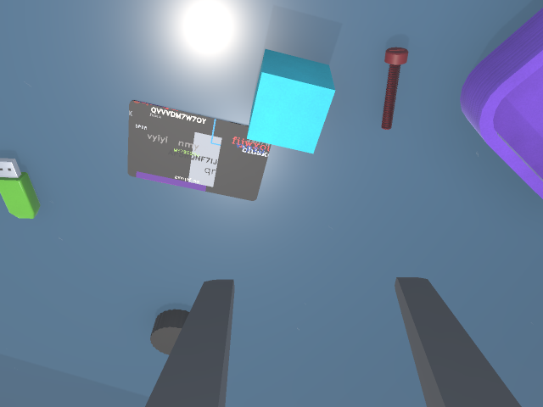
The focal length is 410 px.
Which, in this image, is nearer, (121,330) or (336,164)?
(336,164)

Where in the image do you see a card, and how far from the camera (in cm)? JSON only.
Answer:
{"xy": [194, 151], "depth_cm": 25.5}

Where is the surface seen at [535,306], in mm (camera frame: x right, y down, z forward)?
(217, 85, 336)

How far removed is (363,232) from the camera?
292 millimetres

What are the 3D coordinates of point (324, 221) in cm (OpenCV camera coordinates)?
(3.7, 1.3, 28.7)

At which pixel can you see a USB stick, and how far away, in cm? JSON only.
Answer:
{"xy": [17, 190], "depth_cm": 26.5}

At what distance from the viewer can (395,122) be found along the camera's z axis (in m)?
0.24

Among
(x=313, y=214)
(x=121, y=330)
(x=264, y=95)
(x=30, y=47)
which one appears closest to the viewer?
(x=264, y=95)

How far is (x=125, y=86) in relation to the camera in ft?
0.76

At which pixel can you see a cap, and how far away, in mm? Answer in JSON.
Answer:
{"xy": [167, 329], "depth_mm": 339}

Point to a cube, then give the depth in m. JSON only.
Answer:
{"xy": [290, 102], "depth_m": 0.197}

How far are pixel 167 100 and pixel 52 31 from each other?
6.7cm

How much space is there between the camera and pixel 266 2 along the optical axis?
0.20m

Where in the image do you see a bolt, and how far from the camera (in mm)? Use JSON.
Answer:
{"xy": [393, 79], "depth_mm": 216}

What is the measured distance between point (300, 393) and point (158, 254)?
233 mm

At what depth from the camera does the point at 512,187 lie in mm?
266

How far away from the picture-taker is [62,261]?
1.047ft

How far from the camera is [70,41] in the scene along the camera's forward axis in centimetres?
21.7

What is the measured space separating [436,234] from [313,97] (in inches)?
6.13

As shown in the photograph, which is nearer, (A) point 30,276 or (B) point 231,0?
(B) point 231,0

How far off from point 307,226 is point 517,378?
0.29m

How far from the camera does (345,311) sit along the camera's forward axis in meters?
0.35
